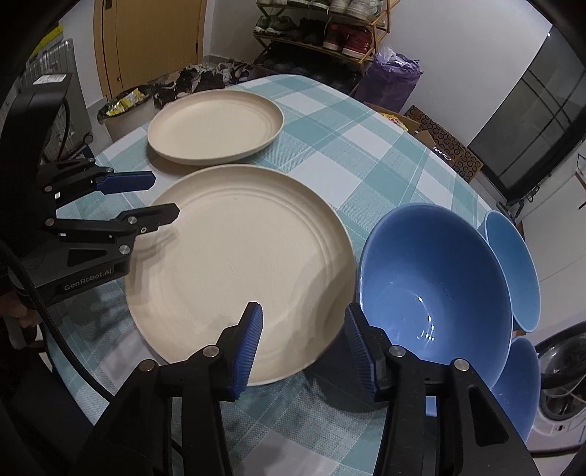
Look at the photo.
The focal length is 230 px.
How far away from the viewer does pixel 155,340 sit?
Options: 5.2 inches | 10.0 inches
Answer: 5.2 inches
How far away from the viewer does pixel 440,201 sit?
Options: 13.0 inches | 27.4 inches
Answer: 13.0 inches
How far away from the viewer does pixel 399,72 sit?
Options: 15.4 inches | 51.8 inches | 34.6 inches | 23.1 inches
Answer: 23.1 inches
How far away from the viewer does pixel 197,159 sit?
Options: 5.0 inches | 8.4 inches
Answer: 8.4 inches
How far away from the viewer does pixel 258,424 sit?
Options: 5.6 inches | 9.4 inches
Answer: 5.6 inches
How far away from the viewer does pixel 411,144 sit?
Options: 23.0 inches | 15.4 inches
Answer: 15.4 inches
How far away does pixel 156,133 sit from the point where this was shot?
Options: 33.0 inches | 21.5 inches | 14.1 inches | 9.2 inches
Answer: 9.2 inches
